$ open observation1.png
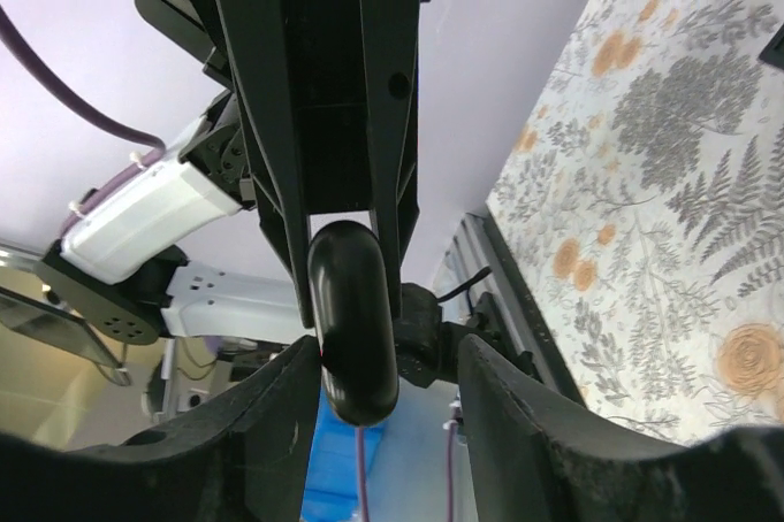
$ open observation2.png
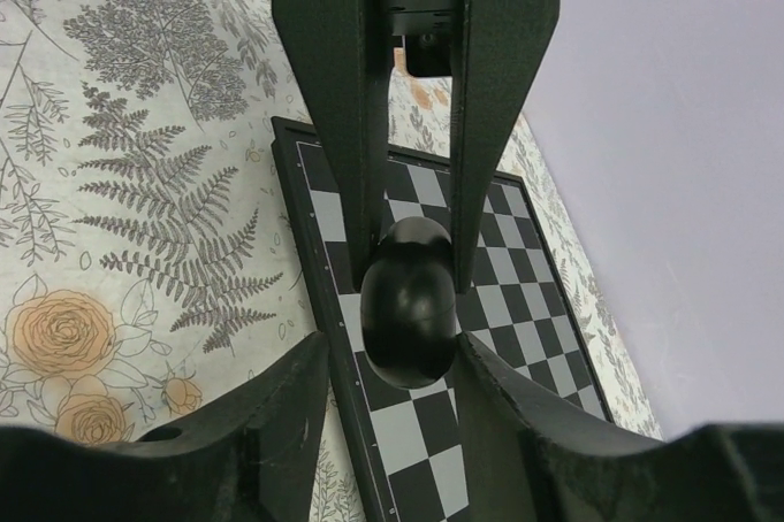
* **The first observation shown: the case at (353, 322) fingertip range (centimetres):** 1.2
